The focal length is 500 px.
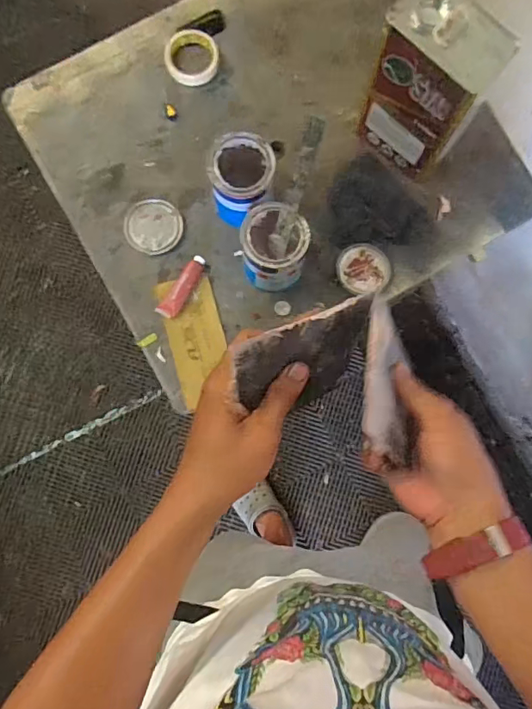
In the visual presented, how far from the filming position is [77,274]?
1.543 m

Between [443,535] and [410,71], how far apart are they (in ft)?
2.128

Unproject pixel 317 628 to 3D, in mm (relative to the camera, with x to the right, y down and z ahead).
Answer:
(40, 216, 375)

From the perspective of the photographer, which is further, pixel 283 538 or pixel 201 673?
pixel 283 538

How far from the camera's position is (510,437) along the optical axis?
153.2 centimetres

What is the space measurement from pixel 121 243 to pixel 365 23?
584 millimetres

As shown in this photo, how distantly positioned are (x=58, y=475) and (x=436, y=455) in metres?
1.334

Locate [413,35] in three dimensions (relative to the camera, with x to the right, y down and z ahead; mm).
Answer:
(198, -425, 689)

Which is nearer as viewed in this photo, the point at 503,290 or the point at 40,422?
the point at 503,290

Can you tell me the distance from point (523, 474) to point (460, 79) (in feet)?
4.258

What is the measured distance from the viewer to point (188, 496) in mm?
356

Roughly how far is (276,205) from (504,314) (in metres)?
0.738

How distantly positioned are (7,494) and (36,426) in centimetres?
20.9

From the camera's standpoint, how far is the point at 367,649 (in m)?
0.351

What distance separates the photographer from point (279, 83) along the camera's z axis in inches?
36.85

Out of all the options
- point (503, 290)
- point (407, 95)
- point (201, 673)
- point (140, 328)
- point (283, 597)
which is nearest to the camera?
point (201, 673)

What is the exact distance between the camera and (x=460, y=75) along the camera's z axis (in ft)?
2.218

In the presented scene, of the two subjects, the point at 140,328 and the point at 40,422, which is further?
the point at 40,422

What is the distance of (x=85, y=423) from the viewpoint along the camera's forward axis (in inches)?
58.32

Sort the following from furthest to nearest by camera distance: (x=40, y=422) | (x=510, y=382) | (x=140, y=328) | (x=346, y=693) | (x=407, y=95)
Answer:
1. (x=40, y=422)
2. (x=510, y=382)
3. (x=140, y=328)
4. (x=407, y=95)
5. (x=346, y=693)

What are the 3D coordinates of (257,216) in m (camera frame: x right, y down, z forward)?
(-0.012, -0.217, 0.804)

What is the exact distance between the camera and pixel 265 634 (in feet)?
1.237

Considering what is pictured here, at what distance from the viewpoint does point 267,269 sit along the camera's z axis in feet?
2.574
